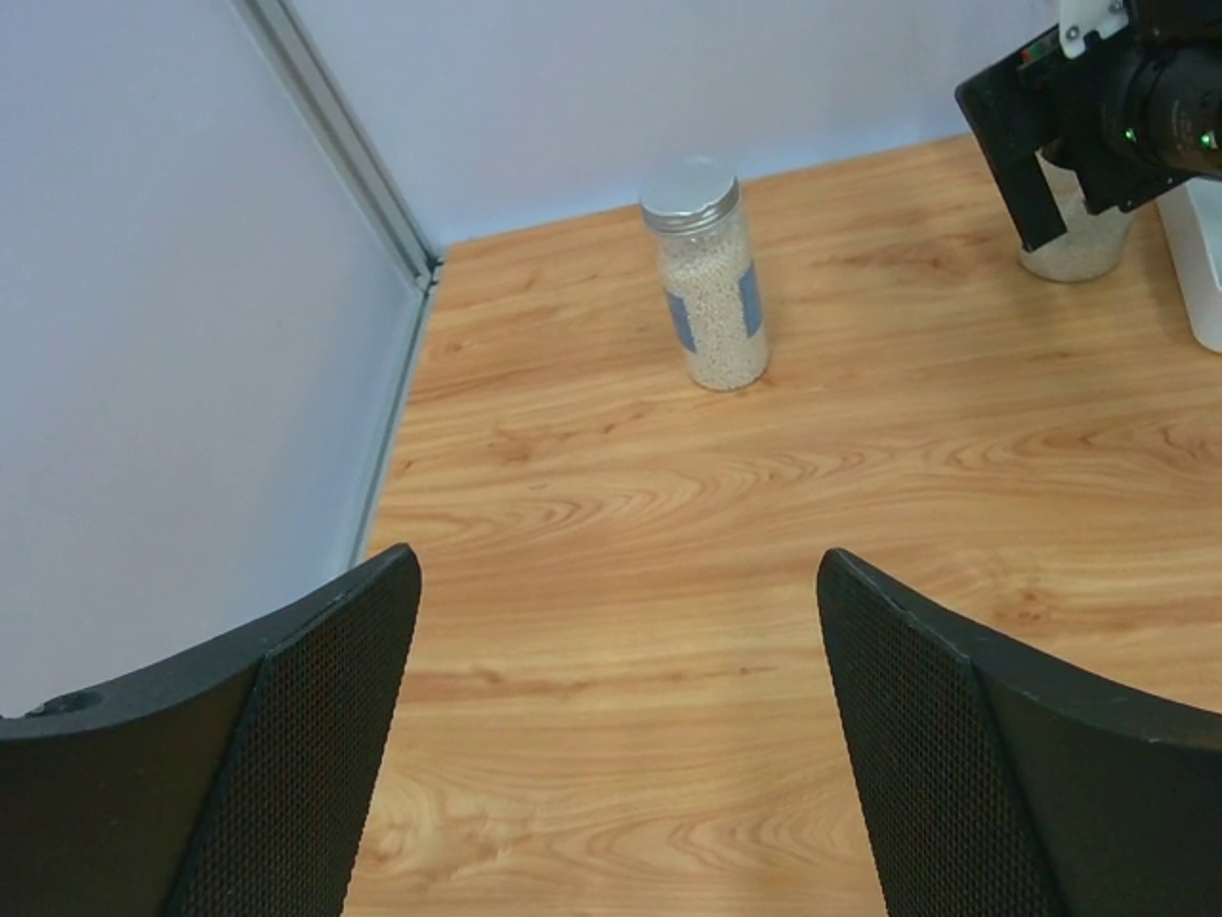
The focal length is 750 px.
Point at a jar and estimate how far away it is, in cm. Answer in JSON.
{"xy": [694, 214], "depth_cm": 41.5}
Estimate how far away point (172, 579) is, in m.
0.437
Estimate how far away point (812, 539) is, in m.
0.439
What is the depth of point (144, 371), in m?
0.436
